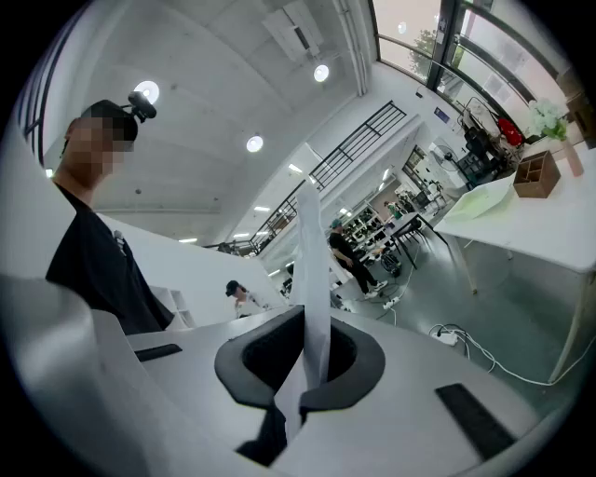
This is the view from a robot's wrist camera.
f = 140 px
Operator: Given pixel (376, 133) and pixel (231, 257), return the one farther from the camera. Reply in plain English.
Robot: The farther one is pixel (376, 133).
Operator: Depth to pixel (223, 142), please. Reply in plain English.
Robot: Around 12.3 ft.
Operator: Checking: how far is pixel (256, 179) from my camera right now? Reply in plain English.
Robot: It's about 17.6 ft away.
